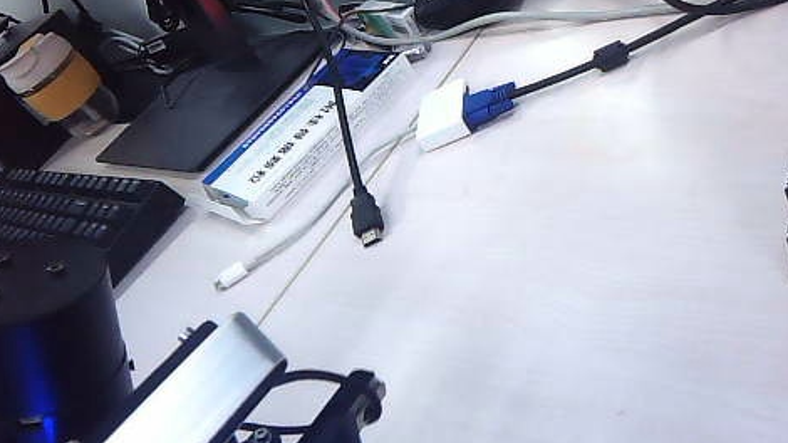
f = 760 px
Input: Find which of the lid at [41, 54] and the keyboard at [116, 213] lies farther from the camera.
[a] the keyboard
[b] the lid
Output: b
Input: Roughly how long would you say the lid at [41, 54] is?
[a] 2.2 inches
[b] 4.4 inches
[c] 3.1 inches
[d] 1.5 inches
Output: c
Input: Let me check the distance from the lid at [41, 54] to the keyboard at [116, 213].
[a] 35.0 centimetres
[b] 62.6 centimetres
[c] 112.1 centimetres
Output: a
